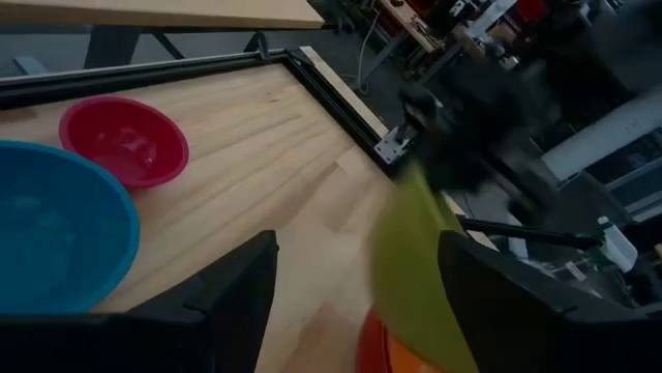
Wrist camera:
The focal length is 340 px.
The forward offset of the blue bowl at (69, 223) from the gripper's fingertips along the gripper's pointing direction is 16.9 cm.
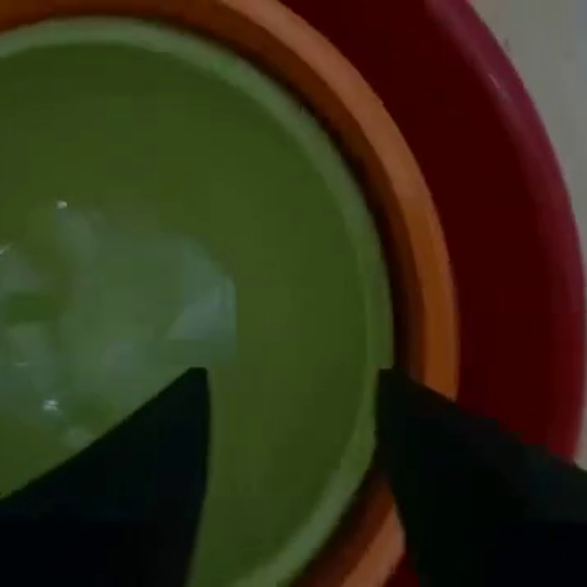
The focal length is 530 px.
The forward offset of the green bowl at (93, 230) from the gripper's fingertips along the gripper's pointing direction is 9.1 cm.
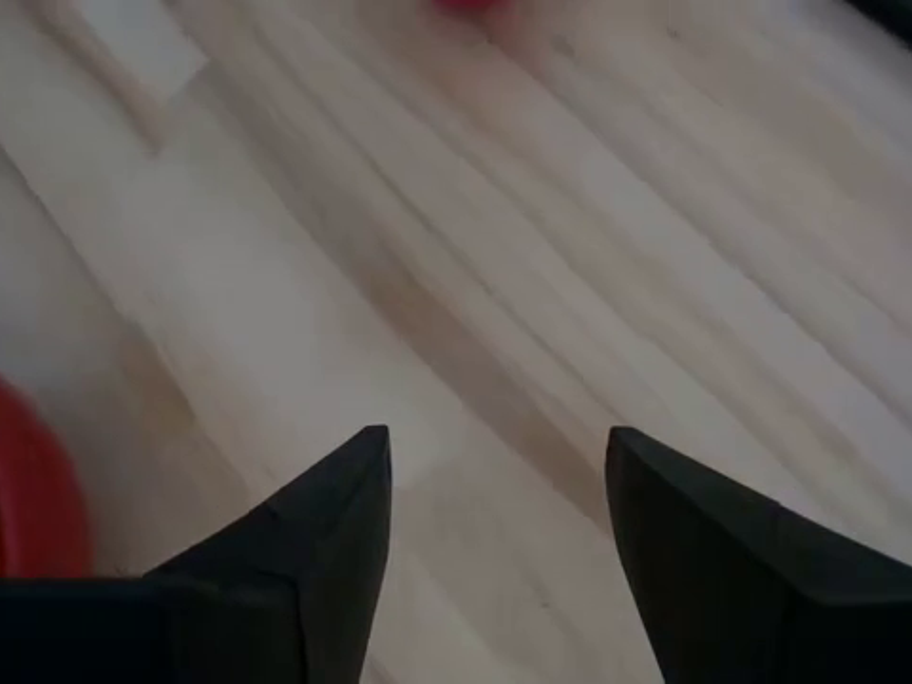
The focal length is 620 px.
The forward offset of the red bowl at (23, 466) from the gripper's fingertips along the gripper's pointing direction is 11.3 cm.
